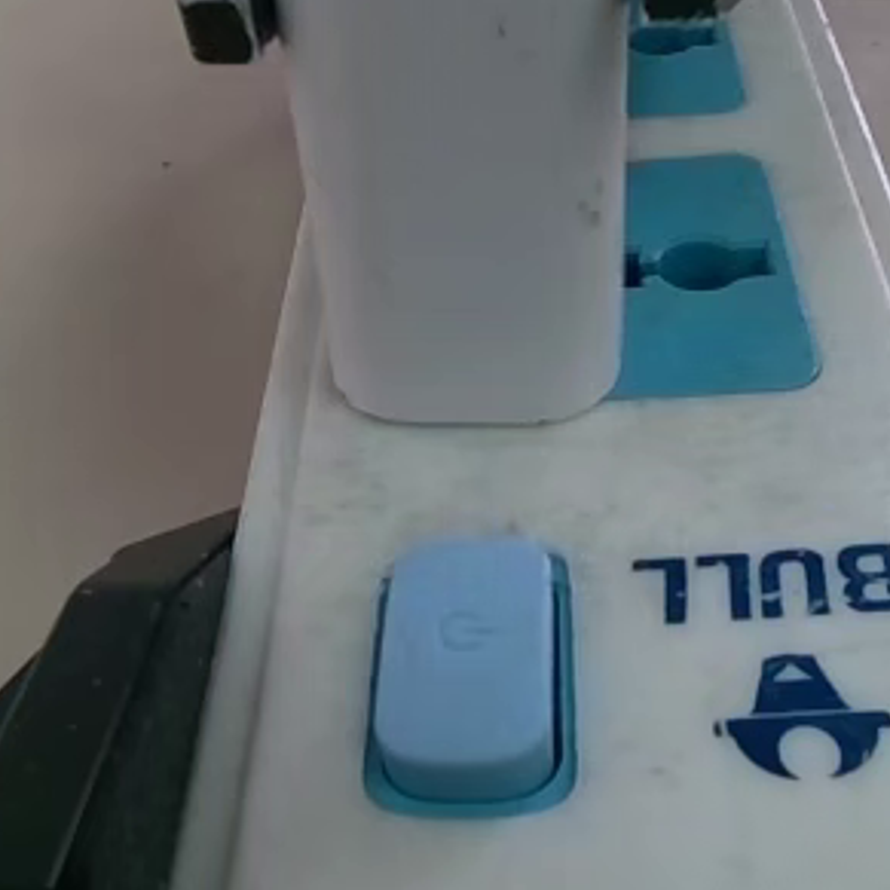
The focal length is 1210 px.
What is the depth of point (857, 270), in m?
0.106
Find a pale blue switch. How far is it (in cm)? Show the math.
Location: (463, 708)
Opposite edges: (377, 671), (555, 671)
Apparent size = 555 - 377 = 178 px
Real size: about 1.1 cm
Depth = focal length * real size / apparent size = 1210 * 1.1 / 178 = 7.5 cm
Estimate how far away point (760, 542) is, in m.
0.085
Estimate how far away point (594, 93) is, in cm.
7.8
